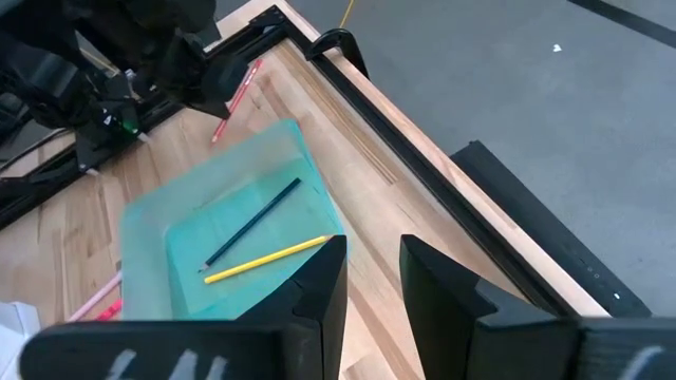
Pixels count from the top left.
**Question:** Fingertips to the dark pencil @ (292,185), what's the distance?
**Answer:** About 363 millimeters

**Question:** I want to know the distance between the gripper fingertips and the yellow pencil @ (259,260).
**Answer:** About 340 millimeters

